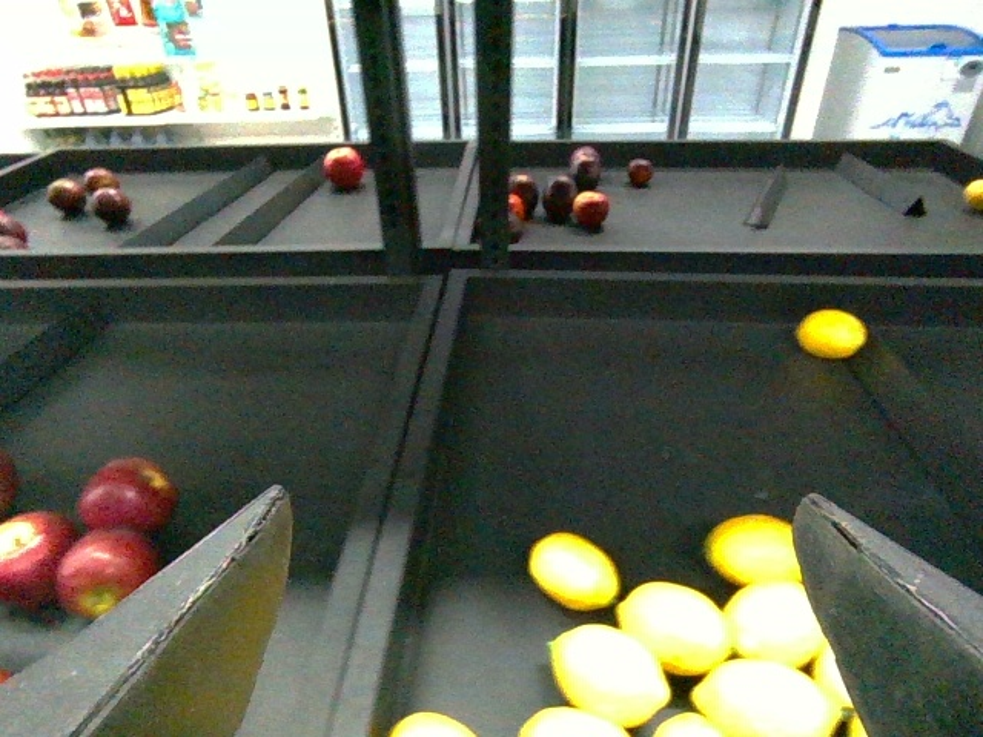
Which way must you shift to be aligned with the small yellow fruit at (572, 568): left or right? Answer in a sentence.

In this image, the small yellow fruit at (572, 568) sits on the gripper's right.

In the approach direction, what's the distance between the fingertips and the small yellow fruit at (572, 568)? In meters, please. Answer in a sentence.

The forward distance from the fingertips along the approach axis to the small yellow fruit at (572, 568) is 0.287 m.

